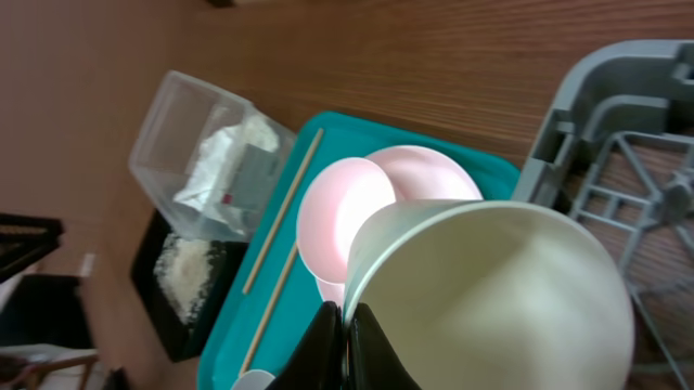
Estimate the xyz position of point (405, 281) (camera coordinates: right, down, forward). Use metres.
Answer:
(0.023, 0.033, 0.134)

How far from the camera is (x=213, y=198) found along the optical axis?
16.30 inches

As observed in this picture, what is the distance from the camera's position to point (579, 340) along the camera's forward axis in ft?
0.358

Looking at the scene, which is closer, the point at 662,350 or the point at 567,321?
the point at 567,321

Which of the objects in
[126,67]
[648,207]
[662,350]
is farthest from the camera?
[126,67]

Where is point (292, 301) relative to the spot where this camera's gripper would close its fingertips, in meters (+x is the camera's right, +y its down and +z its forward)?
(-0.061, 0.094, 0.325)

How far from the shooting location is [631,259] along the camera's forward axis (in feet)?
0.762

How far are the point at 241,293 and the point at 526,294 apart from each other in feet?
1.371

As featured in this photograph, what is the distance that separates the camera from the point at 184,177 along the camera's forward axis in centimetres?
66.8

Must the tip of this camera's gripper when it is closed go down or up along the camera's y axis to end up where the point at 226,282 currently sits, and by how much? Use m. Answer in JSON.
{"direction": "down", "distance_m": 0.085}

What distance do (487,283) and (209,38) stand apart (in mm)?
869

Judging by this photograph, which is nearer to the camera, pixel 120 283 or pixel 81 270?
pixel 120 283

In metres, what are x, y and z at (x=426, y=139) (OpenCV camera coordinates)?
(0.082, -0.055, 0.350)

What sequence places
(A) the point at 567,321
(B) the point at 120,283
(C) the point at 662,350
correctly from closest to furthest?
(A) the point at 567,321, (C) the point at 662,350, (B) the point at 120,283

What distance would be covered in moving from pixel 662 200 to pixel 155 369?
0.698 meters

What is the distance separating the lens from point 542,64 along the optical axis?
0.305m

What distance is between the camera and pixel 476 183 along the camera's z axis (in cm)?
31.3

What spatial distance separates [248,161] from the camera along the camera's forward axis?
1.404 feet

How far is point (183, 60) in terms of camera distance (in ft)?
2.924

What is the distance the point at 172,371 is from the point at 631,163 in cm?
63.6

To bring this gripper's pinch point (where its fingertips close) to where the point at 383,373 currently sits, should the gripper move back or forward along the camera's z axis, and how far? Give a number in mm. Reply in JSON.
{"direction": "back", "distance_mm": 36}

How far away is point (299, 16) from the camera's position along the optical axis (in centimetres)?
58.3

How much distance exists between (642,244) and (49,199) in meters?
1.098

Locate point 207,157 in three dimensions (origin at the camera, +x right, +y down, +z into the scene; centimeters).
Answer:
(-21.2, -5.7, 54.8)

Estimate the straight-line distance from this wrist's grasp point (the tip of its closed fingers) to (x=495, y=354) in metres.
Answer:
0.068

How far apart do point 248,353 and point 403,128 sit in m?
0.331

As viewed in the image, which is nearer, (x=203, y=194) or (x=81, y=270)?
(x=203, y=194)
